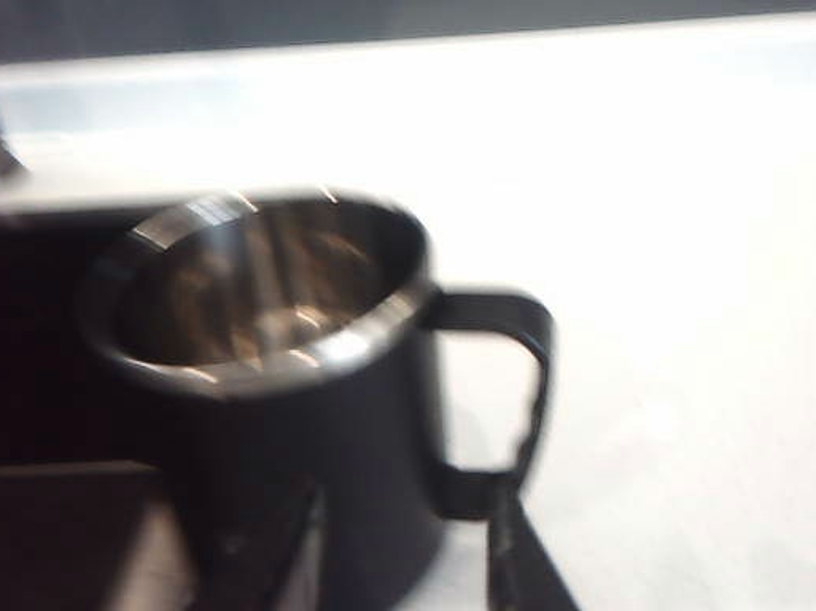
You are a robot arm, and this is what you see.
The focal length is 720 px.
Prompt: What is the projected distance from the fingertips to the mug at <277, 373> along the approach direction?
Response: 5.5 centimeters

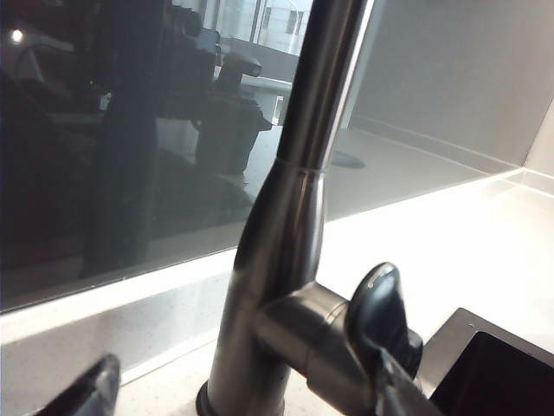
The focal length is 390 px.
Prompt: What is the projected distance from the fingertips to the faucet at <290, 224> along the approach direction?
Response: 8.1 centimeters

